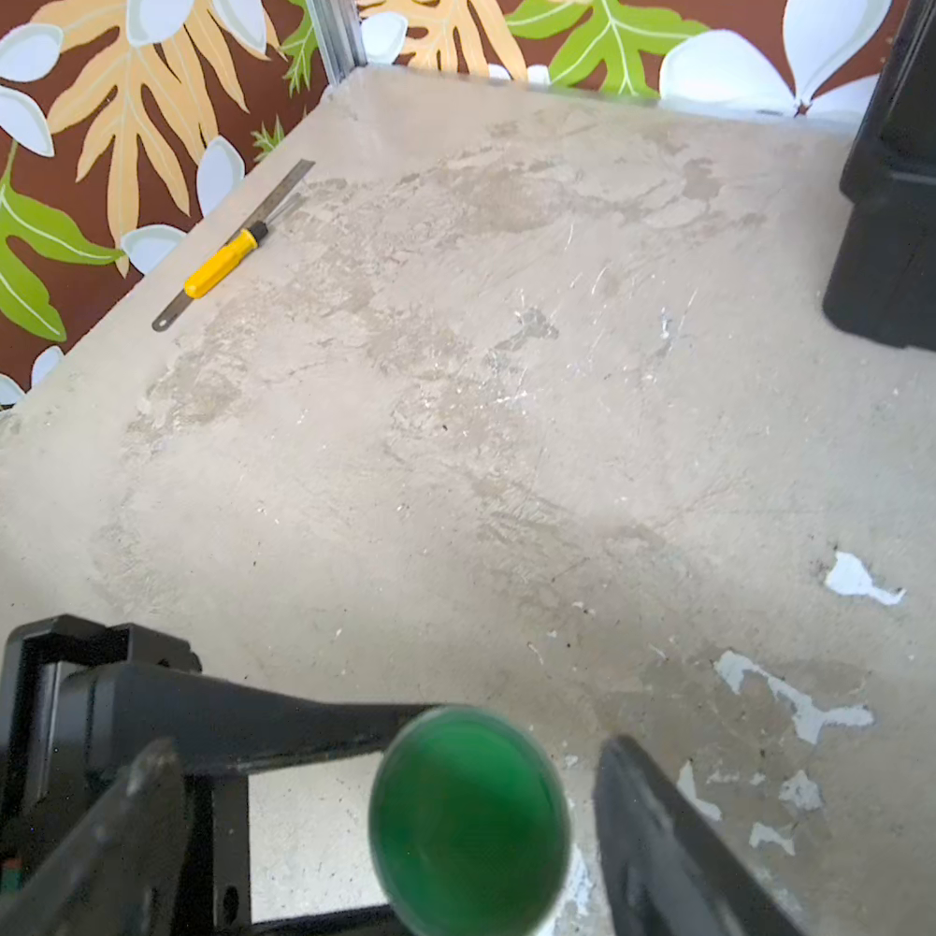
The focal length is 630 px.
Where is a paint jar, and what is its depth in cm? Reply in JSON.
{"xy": [467, 793], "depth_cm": 10.2}
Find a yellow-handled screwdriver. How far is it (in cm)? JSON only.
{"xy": [254, 227], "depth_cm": 55.6}
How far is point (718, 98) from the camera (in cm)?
55.0
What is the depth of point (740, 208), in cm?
45.3
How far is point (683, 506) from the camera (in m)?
0.342
